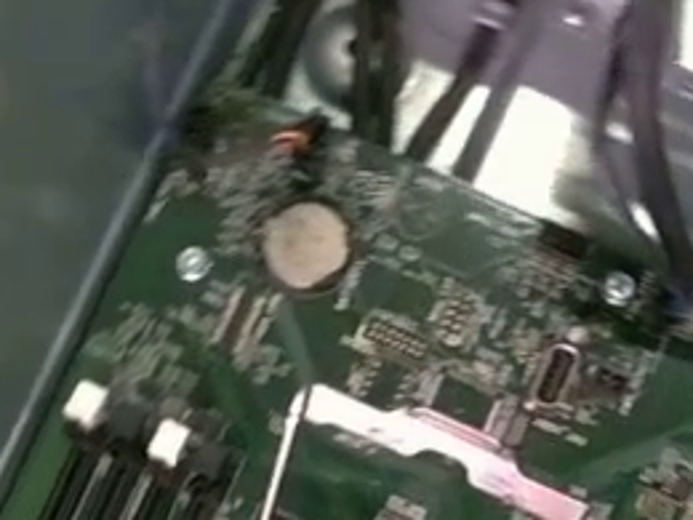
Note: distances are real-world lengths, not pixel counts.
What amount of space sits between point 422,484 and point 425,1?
12.7 centimetres

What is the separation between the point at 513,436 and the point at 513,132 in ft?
0.262

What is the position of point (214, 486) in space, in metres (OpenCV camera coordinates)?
(-0.029, 0.051, 0.235)

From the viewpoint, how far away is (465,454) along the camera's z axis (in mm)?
243

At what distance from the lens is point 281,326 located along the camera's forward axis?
0.254 m

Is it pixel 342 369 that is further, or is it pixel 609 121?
pixel 609 121

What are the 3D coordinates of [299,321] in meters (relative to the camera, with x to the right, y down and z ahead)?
(-0.011, 0.015, 0.253)

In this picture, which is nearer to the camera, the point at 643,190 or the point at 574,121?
the point at 643,190

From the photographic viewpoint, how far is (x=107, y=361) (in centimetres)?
25.5

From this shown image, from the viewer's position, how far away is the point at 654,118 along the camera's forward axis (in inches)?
7.64

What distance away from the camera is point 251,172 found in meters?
0.263

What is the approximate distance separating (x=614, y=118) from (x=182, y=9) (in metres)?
0.109

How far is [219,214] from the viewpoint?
0.857 feet

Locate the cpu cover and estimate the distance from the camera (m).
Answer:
(438, 433), 0.244 m

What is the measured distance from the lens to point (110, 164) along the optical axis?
24.0 cm

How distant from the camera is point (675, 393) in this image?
0.795 feet

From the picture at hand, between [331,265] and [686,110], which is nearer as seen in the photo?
[331,265]

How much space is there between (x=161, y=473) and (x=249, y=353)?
0.035m
